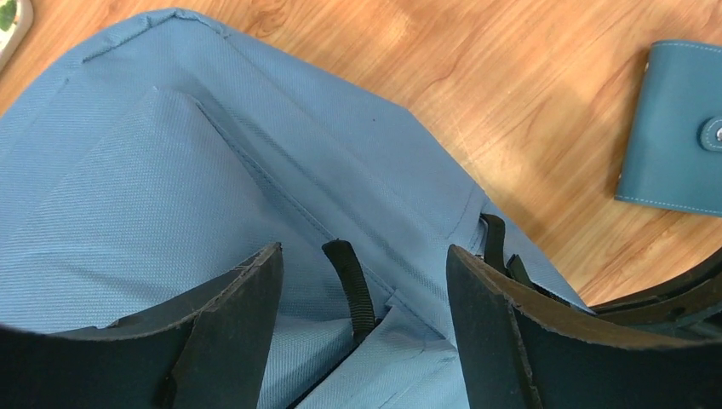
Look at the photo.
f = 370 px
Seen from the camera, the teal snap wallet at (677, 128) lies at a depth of 23 cm.
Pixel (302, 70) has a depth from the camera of 19 cm.
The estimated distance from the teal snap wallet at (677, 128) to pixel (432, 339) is 21 cm.
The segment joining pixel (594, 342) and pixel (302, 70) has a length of 17 cm.
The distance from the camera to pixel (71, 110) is 17 cm.
